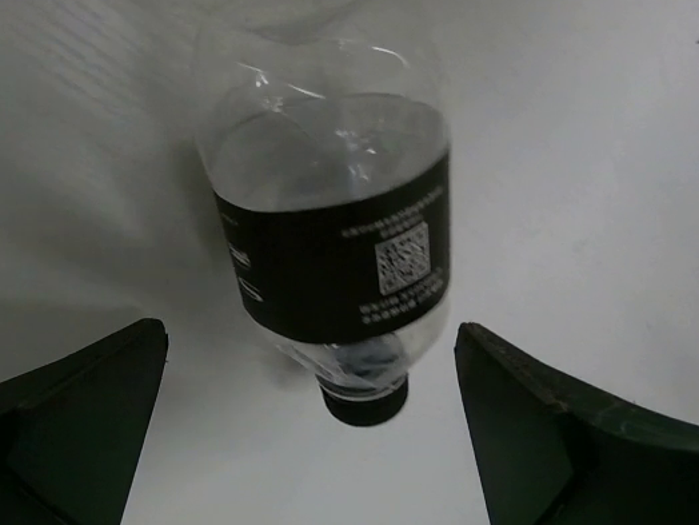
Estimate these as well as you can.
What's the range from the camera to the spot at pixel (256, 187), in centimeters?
11.4 cm
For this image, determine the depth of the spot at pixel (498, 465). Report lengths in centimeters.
11.3 cm
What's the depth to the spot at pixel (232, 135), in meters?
0.116 m
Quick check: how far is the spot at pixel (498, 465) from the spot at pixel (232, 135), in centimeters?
9.2 cm
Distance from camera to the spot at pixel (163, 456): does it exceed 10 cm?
yes
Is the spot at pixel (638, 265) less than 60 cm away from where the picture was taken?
yes
